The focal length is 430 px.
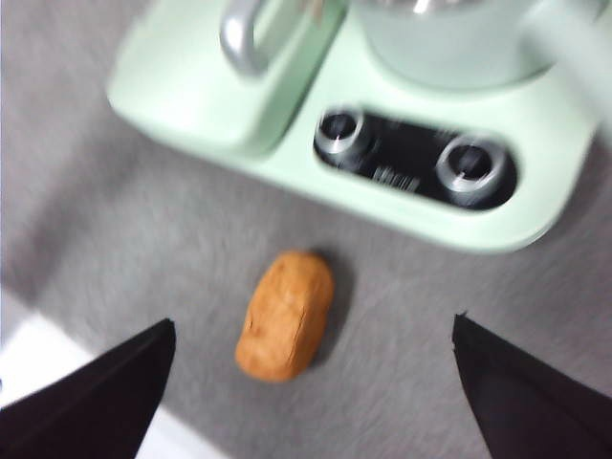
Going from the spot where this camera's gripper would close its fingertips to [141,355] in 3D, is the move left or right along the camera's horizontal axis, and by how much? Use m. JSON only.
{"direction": "left", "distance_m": 0.041}

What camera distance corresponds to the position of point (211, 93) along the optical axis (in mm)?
311

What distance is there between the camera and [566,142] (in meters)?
0.24

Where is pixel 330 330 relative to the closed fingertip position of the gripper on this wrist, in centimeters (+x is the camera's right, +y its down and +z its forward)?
(1.1, 4.7, 19.7)

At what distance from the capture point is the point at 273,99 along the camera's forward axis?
11.68 inches

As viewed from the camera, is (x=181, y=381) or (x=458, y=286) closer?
(x=458, y=286)

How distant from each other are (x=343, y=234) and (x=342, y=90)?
0.353 feet

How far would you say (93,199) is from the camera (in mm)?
458

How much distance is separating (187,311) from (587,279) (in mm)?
299

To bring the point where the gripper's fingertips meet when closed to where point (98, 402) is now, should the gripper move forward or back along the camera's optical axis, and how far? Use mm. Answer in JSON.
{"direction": "back", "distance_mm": 37}

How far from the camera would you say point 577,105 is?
243 mm

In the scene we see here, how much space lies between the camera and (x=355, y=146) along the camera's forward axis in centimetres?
27.7

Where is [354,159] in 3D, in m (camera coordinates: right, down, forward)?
(0.027, -0.046, 0.285)

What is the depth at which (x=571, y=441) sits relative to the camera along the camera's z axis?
0.242 feet

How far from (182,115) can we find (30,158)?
1.041 feet

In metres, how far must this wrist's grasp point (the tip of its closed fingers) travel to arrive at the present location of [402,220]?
0.16

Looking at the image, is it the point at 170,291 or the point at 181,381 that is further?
the point at 170,291

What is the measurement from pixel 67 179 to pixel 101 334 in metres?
0.19

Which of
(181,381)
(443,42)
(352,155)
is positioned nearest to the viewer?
(443,42)

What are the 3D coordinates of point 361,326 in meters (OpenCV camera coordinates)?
(0.035, 0.071, 0.311)

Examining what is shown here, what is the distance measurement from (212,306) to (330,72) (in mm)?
211

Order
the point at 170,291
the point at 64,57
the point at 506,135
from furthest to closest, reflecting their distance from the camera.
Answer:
the point at 64,57 > the point at 170,291 > the point at 506,135

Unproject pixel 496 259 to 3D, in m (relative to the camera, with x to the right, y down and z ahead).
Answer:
(0.122, 0.021, 0.289)

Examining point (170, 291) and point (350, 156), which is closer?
point (350, 156)

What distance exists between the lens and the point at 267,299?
0.961ft

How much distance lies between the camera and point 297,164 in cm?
30.5

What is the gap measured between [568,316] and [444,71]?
0.545 feet
